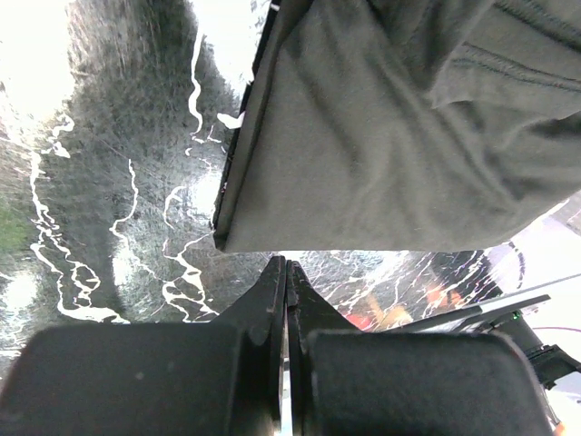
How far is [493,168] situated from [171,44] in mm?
172

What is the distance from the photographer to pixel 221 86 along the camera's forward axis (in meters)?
0.131

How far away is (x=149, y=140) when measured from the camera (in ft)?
0.451

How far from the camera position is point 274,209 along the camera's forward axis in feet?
0.568

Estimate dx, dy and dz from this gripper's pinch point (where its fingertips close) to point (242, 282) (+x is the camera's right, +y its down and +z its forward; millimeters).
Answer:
(-31, 22, 91)

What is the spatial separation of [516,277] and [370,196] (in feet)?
1.257

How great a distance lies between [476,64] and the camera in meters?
0.131

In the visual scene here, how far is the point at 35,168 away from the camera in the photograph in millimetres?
130

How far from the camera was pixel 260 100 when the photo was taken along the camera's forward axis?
13.7 centimetres

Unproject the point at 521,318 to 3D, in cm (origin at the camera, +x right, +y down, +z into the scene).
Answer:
(37.4, 15.8, 57.0)

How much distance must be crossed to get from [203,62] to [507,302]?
23.45 inches

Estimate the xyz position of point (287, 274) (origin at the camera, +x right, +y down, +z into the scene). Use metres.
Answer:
(-0.002, 0.018, 0.122)

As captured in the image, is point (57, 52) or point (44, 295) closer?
point (57, 52)

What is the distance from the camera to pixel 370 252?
0.269m

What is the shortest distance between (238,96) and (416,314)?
1.257 feet

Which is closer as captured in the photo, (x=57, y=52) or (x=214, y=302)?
(x=57, y=52)

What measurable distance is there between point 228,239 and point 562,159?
0.613 ft

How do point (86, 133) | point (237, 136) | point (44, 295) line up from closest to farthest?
point (86, 133) < point (237, 136) < point (44, 295)

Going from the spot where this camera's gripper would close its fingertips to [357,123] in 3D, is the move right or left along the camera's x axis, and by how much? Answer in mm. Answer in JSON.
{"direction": "right", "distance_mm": 30}

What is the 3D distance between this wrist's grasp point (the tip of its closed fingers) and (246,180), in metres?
0.044

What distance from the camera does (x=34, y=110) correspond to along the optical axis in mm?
115

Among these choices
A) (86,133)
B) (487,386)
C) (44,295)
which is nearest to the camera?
(487,386)

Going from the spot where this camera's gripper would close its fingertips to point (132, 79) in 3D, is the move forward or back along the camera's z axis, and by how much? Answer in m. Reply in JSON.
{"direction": "back", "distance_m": 0.031}

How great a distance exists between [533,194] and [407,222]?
0.076 metres

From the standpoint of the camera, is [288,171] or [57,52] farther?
[288,171]

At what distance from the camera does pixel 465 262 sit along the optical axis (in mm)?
356

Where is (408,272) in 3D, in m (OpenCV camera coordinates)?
(0.107, 0.048, 0.326)
